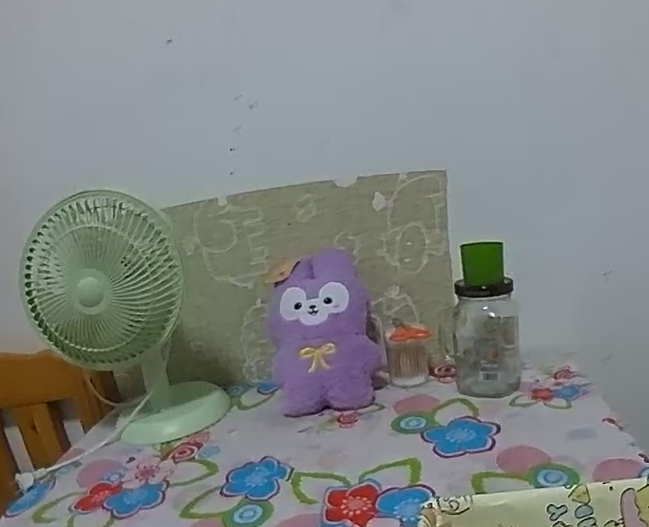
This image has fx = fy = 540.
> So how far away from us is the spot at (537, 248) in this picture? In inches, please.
29.3 in.
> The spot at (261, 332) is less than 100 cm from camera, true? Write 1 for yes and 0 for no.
1
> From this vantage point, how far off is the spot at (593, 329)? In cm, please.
74.4 cm.
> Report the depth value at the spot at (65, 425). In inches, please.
34.9 in.
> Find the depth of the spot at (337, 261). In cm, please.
76.1 cm.
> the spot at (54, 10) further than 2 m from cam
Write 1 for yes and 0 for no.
0
